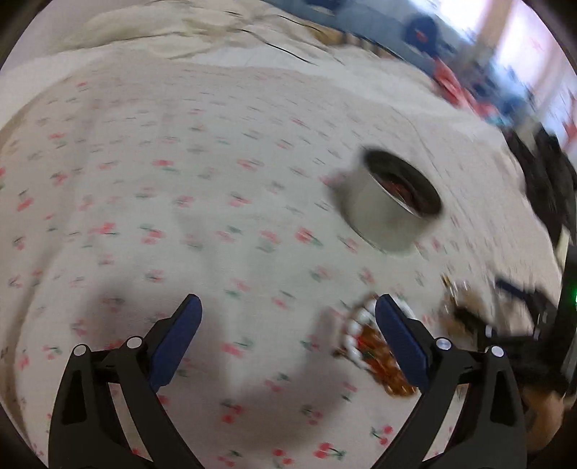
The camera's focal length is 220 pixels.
What distance separates point (350, 371) from the tin at (391, 206) (m)?
Answer:
Point (350, 371) and the tin at (391, 206) are 0.114 m apart.
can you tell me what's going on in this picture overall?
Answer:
a black two-fingered gripper is reaching over a pale cloth with a small flower print. a bunch of beaded strands lies between its fingers, with a pale cup-shaped container further back. there's another dark gripper-like thing at the right edge and some blue fabric blurred in the background.
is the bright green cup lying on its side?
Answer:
no, the cup is whitish-grey, not green
Please give distance of point (332, 299) from point (205, 174). Measure in m.
Answer:
The real-world distance between point (332, 299) and point (205, 174) is approximately 0.134 m.
Who's closer to the camera, point (176, 352) or point (205, 174)?
Answer:
From the camera's viewpoint, the closer of point (176, 352) and point (205, 174) is point (176, 352).
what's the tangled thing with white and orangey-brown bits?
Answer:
it looks like a bunch of beaded strands, maybe jewelry.
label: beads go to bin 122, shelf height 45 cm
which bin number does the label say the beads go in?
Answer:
bin 122
